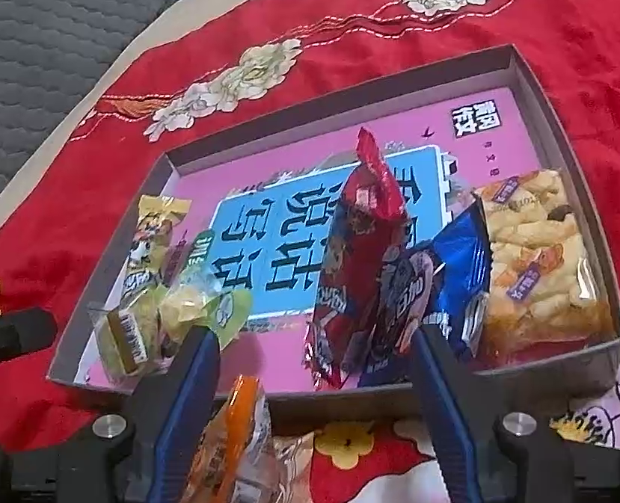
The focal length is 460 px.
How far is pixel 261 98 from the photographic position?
0.42 m

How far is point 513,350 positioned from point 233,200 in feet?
0.78

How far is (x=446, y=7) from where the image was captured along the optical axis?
0.38m

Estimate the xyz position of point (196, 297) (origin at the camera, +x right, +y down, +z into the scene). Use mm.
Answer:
(-61, 25, 241)

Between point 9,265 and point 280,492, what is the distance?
0.39 meters

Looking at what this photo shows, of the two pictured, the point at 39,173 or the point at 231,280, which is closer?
the point at 231,280

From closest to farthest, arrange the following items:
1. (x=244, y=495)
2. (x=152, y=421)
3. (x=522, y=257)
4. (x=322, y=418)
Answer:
(x=152, y=421)
(x=244, y=495)
(x=522, y=257)
(x=322, y=418)

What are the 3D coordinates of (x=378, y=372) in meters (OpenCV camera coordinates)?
(0.026, 0.047, 0.173)

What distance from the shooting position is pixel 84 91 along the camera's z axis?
849 mm

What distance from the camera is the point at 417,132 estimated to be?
295 millimetres

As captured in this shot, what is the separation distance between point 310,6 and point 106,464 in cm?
57.9

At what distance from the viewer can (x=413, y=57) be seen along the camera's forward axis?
0.35 m

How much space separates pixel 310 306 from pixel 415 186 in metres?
0.09

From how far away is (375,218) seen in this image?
0.15m

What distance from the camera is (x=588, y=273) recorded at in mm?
145

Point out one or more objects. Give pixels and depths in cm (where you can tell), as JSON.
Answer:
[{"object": "clear packet", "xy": [536, 270]}, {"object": "orange packet", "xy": [222, 464], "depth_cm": 13.5}, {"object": "tray", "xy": [498, 131], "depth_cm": 26.0}]

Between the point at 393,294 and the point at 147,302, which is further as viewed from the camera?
the point at 147,302

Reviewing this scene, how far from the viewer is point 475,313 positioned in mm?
146
